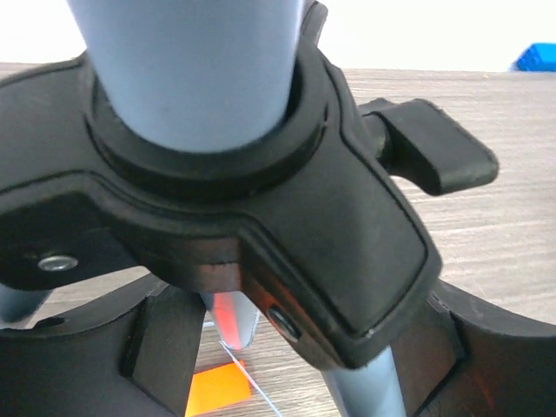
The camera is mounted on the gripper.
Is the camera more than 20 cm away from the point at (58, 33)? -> yep
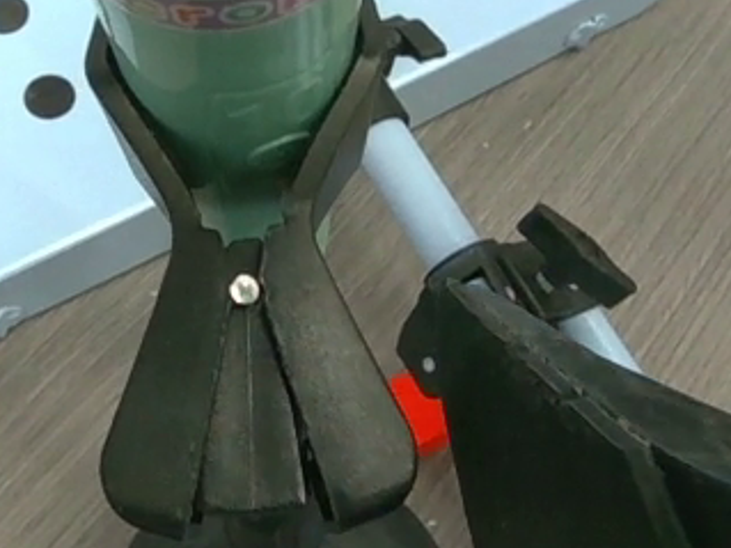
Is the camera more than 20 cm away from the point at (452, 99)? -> yep
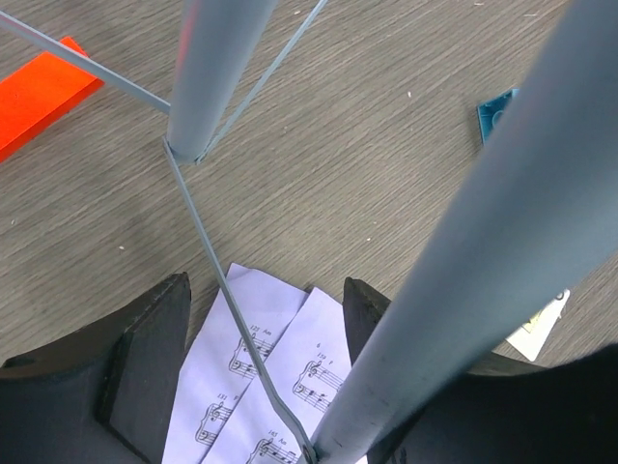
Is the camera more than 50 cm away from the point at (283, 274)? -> nope
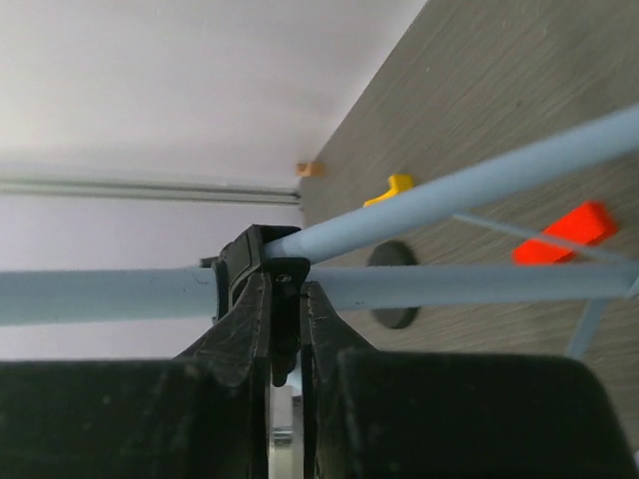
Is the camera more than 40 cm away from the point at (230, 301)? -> nope
